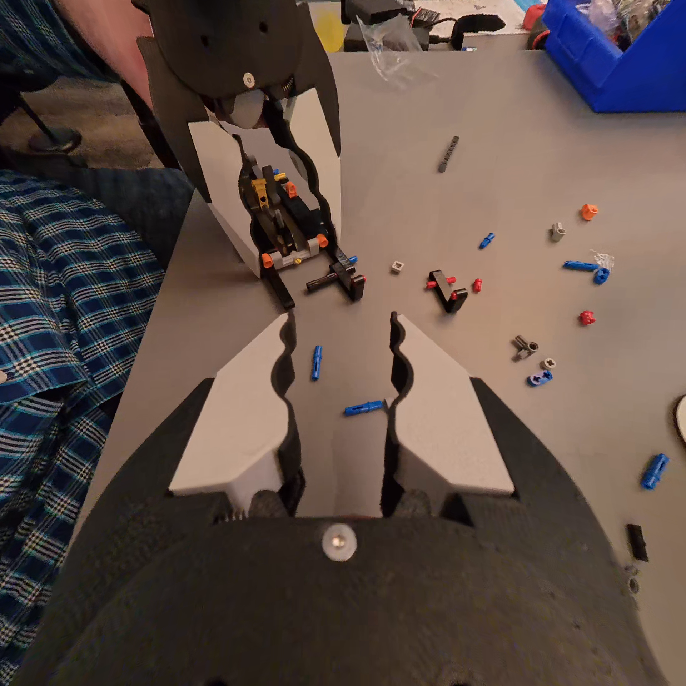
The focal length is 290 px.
The distance from the camera to the blue pin at <363, 407> comes out to 18.2 centimeters.
From where the picture was taken, the spot at pixel <627, 390> is about 19.1 centimeters away.
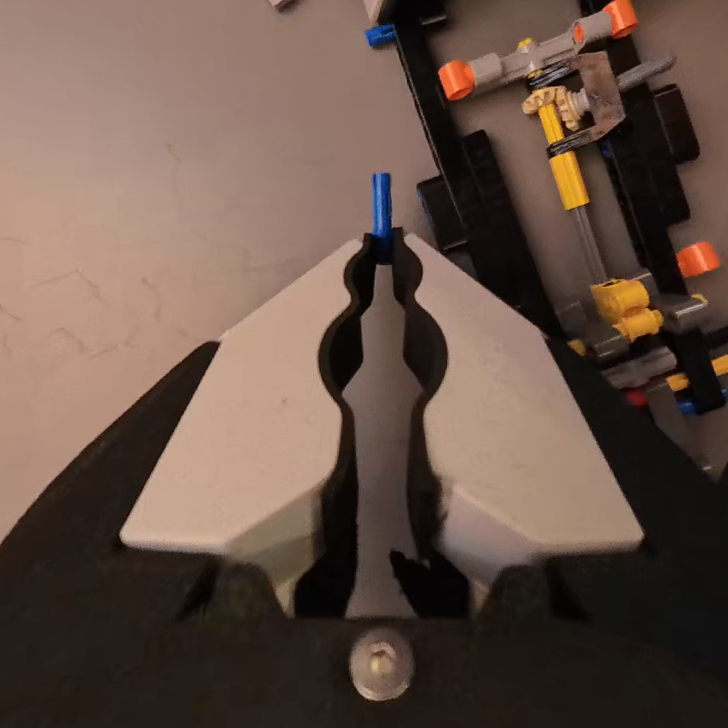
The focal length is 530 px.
The distance from the camera to the blue pin at <381, 202> comes out to 13.3 centimeters.
From where the picture was taken, the spot at pixel <175, 390> is about 8.7 centimeters away.
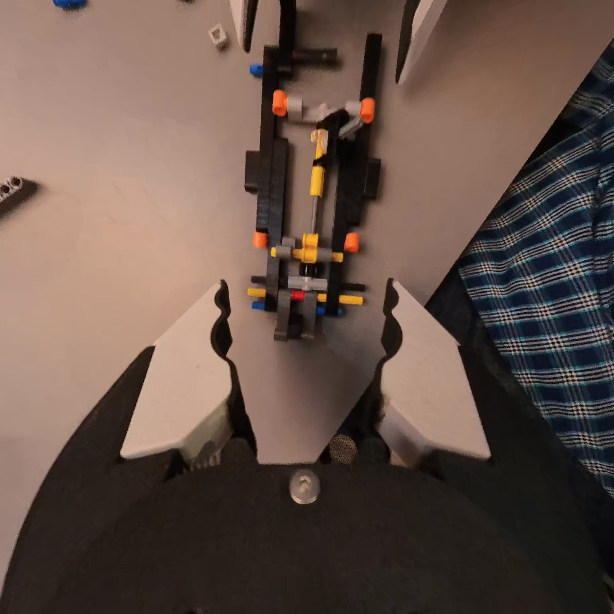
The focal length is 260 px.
The distance from the camera to the black lego chassis at <343, 192> comes out to 15.1 centimeters.
From where the picture was taken, the grey desk at <133, 166> is about 15.9 centimeters away.
